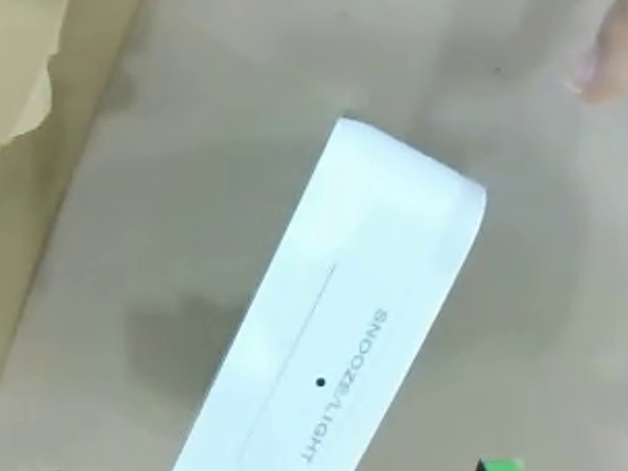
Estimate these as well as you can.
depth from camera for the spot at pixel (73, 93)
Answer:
About 23.7 centimetres.
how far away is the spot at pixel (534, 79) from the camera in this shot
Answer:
About 26.5 centimetres.
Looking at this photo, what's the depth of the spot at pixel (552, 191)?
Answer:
About 26.8 centimetres.
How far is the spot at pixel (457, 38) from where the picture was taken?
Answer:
About 26.4 centimetres.
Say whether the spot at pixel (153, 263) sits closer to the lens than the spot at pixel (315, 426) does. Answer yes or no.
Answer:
No.
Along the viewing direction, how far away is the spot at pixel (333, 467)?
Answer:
About 20.6 centimetres.
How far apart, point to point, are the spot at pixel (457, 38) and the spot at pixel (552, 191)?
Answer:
About 6.5 centimetres.
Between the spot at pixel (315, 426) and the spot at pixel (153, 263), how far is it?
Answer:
About 10.2 centimetres.
